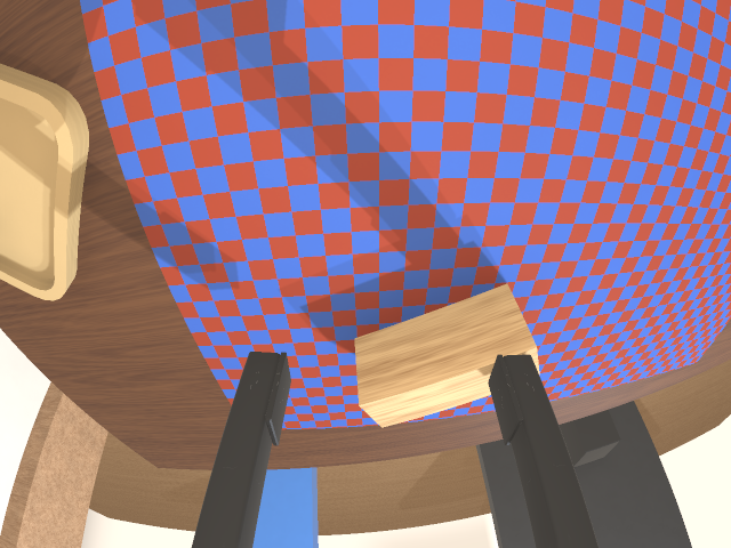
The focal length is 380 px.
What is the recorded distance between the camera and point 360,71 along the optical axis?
97mm

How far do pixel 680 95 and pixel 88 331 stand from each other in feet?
0.955

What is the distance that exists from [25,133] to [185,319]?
10.6cm

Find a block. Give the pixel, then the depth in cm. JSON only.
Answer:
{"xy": [439, 356], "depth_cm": 14.6}

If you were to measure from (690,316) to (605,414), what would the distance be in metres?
1.541

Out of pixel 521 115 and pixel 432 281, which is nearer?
pixel 521 115

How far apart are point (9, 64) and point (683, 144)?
0.258 metres

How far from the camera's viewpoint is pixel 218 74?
93 mm

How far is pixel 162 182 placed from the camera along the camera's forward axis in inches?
4.48

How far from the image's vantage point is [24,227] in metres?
0.113

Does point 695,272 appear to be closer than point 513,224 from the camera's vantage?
No

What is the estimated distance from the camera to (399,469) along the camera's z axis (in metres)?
2.169

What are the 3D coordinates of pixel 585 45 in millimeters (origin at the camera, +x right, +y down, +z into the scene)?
(70, -73, 91)

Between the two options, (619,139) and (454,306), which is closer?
(619,139)

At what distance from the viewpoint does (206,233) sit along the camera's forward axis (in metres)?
0.129

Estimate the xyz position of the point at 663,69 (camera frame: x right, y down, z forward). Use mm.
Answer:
(108, -74, 93)

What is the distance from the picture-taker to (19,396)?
33.2 centimetres

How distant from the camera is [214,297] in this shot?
0.492 ft
